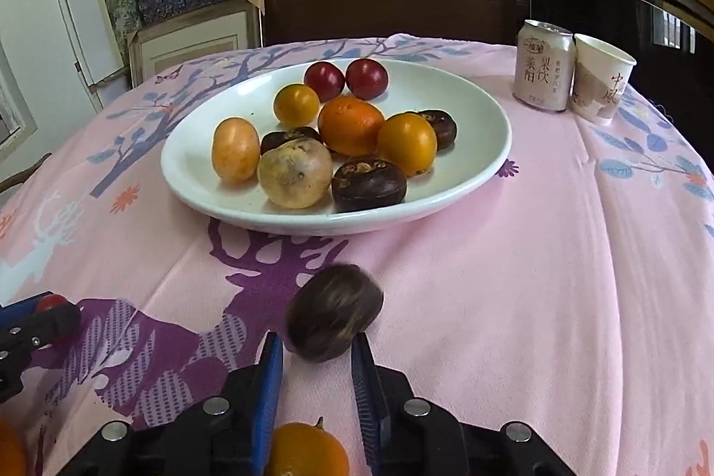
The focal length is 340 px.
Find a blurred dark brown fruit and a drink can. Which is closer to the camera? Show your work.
Blurred dark brown fruit: pixel (335, 313), depth ≈ 12.1 cm
Drink can: pixel (542, 66), depth ≈ 23.9 cm
Comparison: 12.1 < 23.9
Answer: blurred dark brown fruit
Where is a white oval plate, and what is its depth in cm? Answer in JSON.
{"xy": [476, 102], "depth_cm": 23.2}
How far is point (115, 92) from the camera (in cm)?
118.4
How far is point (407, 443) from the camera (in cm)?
6.8
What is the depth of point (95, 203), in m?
0.27
